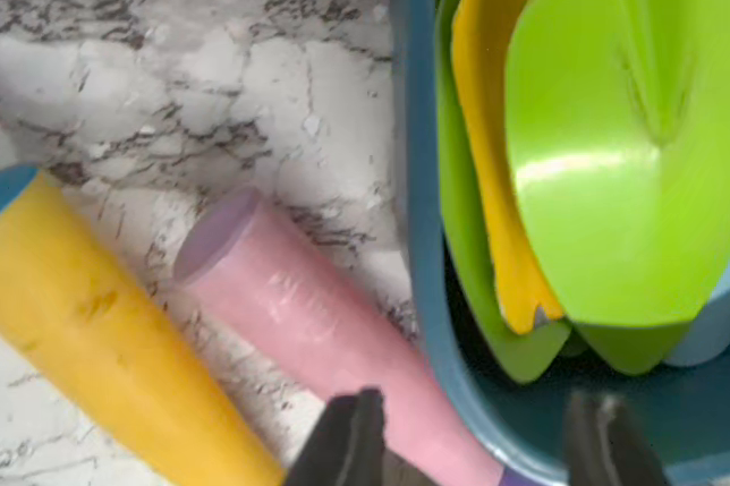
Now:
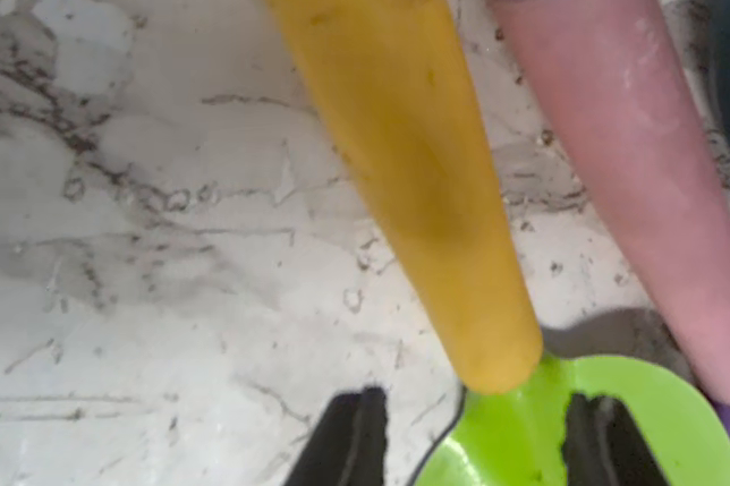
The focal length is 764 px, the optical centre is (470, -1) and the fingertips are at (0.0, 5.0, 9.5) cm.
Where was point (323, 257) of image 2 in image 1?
[123, 470]
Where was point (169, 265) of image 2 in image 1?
out of view
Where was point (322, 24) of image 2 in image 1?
[33, 348]
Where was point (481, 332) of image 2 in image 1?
out of view
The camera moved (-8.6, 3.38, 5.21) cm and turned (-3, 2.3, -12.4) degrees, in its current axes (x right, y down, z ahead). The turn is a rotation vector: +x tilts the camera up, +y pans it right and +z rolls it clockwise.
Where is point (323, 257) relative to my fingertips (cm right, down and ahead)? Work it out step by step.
In image 1: (123, 470)
Lens distortion: small
Corrected for the turn = (123, 470) rotated by (3, -2.3, 12.4) degrees = (7, 339)
Shift in x = 7 − 323 = -316 px
Pixels from centre = 7 − 470 = -463 px
Depth = (focal length × move right − pixels from centre × move ahead) / shift = (764 × (-8.6) − (-463) × 5.21) / (-316) = (-6570.4 − (-2412.23)) / (-316) = -4158.17 / (-316) = 13.2 cm
Right of the camera ≈ -2.6 cm
Down from the camera ≈ 4.2 cm
From the fingertips = (right, down, depth) − fingertips = (-2.6, 4.2, 13.2) − (0.0, 5.0, 9.5) = (-2.6, -0.8, 3.7) cm
Is that point where the fingertips would close? no
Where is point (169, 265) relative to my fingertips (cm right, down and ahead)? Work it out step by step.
In image 1: out of view, so can't triangulate
Depth ≈ 12.5 cm
Right of the camera ≈ -4.9 cm
Down from the camera ≈ 4.1 cm
From the fingertips = (right, down, depth) − fingertips = (-4.9, 4.1, 12.5) − (0.0, 5.0, 9.5) = (-4.9, -0.9, 3.0) cm
Is that point where the fingertips would close? no
